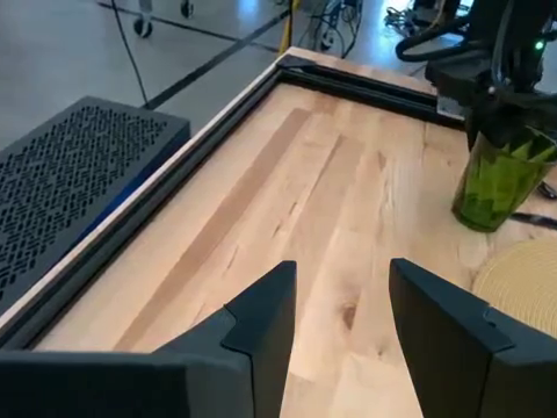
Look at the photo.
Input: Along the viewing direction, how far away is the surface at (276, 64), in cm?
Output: 70.1
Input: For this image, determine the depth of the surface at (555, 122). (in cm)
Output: 32.8
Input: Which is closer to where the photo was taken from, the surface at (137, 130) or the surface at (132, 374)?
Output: surface at (132, 374)
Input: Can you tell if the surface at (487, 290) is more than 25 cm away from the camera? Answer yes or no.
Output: yes
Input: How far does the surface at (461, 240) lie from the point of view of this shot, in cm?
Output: 43.4
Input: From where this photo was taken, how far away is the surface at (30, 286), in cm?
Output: 51.7
